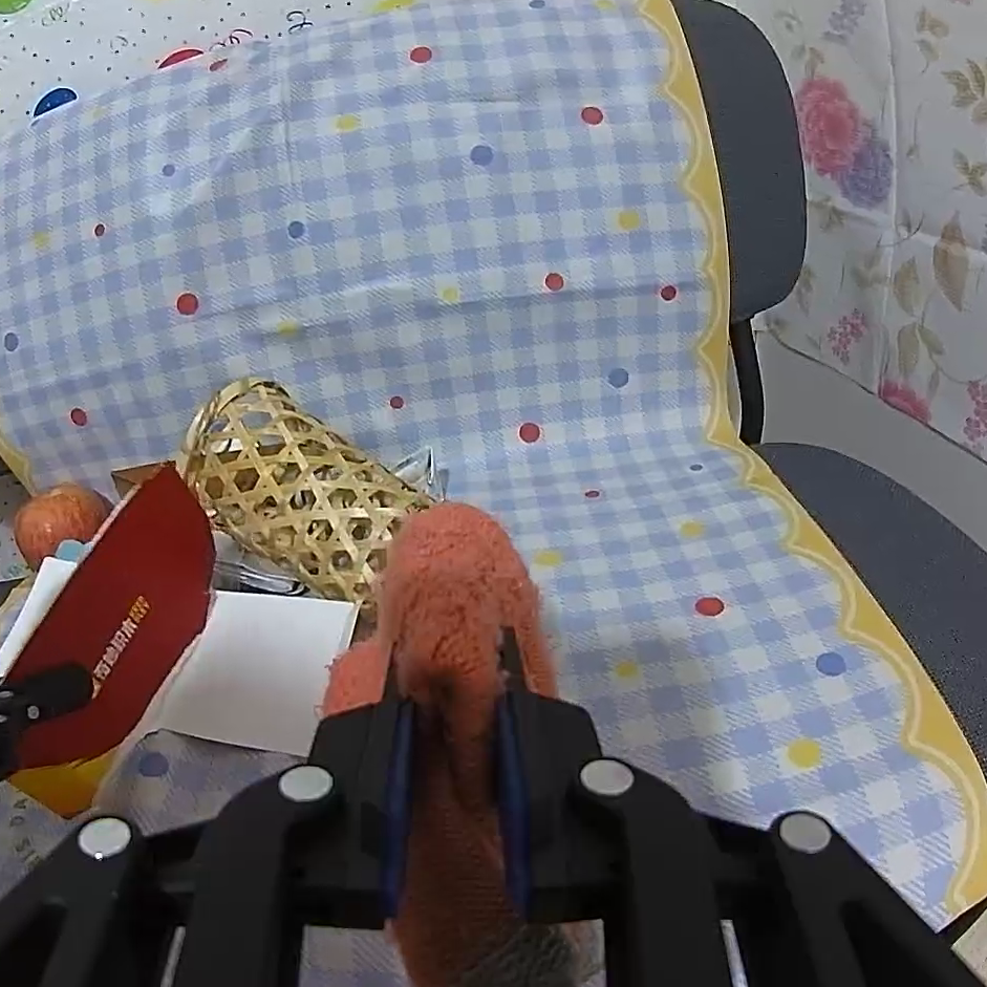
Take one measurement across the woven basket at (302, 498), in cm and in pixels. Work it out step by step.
Actual size ≈ 7.6 cm
Opposite edges: (250, 551), (339, 434)
Size in pixels = sqrt((339 - 250)^2 + (551 - 434)^2) = 147 px
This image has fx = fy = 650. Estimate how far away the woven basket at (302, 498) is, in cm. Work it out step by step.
Distance from the camera = focal length * actual size / size in pixels = 650 * 7.6 / 147 = 33.6 cm
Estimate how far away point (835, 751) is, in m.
0.216
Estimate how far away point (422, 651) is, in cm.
10.5
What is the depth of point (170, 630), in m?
0.280
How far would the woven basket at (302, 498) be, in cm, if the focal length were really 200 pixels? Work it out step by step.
Distance from the camera = focal length * actual size / size in pixels = 200 * 7.6 / 147 = 10.3 cm
